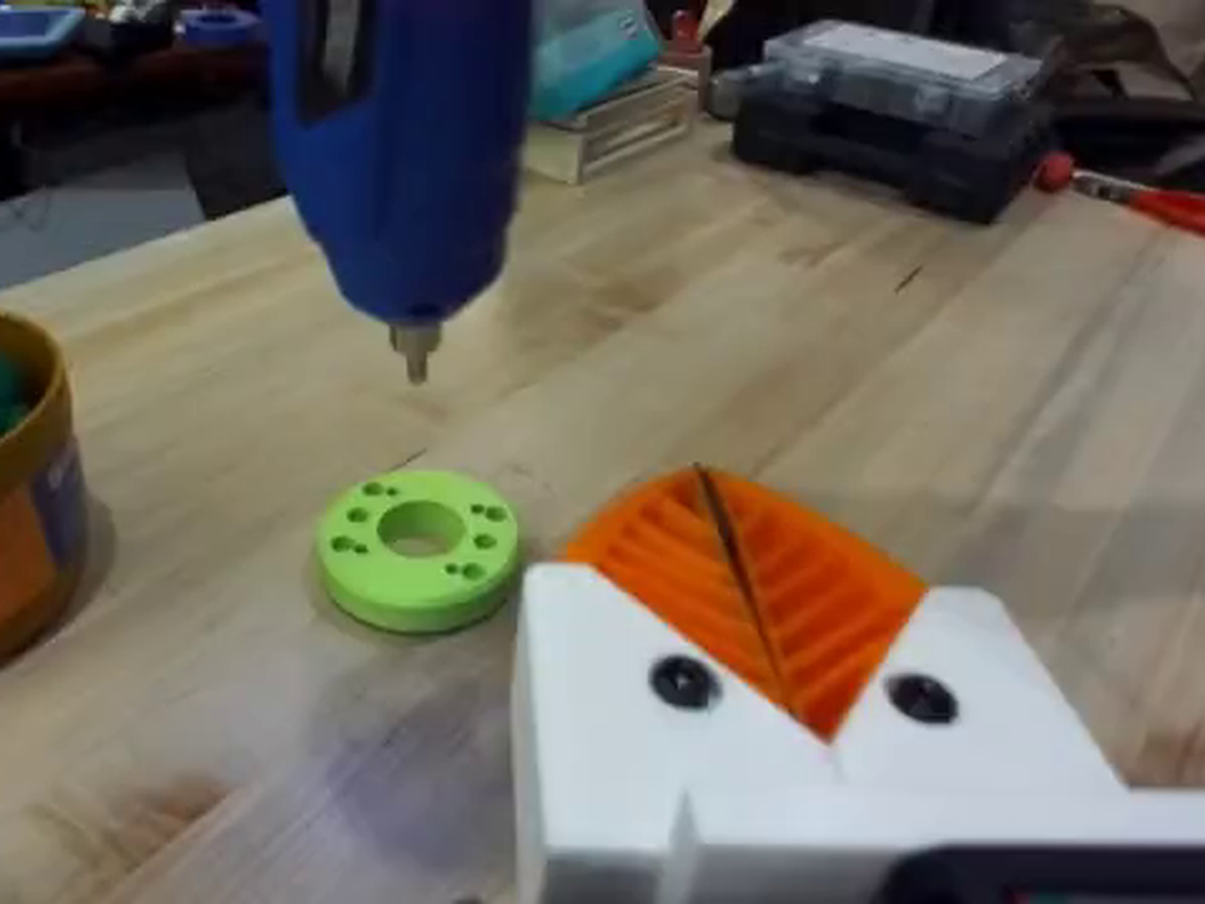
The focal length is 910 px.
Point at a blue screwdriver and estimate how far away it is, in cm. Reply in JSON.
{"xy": [400, 74], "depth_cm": 14.5}
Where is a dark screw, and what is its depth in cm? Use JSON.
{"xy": [684, 686], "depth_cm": 14.5}
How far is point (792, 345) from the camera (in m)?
0.577
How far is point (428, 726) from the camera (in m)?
0.344
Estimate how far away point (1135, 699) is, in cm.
36.7
